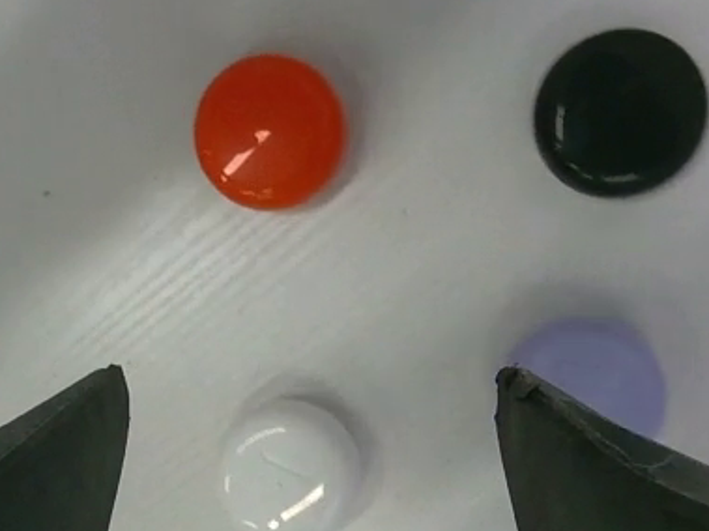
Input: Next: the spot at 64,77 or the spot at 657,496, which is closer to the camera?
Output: the spot at 657,496
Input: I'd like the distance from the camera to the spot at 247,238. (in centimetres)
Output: about 24.8 cm
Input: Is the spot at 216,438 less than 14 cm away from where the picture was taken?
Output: no
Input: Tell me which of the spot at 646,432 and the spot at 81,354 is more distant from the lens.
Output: the spot at 81,354
